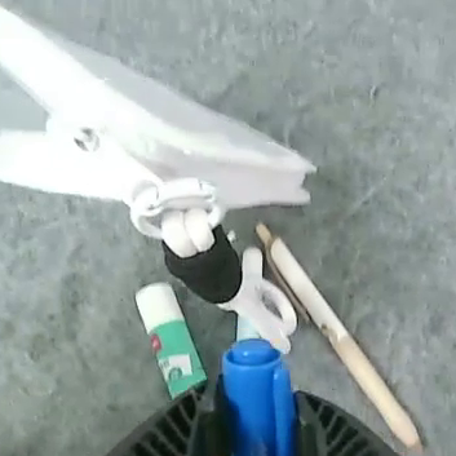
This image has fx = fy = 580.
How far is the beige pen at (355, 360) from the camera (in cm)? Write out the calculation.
Real span ≈ 14.9 cm
Edges: (257, 225), (419, 449)
Span in the image = √((419 − 257)² + (449 − 225)²) = 276 px
Depth = focal length × real span ÷ span in the image = 580 × 14.9 ÷ 276 = 31.3 cm
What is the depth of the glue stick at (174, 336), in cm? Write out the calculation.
Real span ≈ 2.0 cm
Edges: (151, 345), (188, 331)
Span in the image = √((188 − 151)² + (345 − 331)²) = 40 px
Depth = focal length × real span ÷ span in the image = 580 × 2.0 ÷ 40 = 29.0 cm
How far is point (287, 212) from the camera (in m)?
0.336
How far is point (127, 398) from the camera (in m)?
0.305
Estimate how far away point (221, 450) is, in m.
0.120
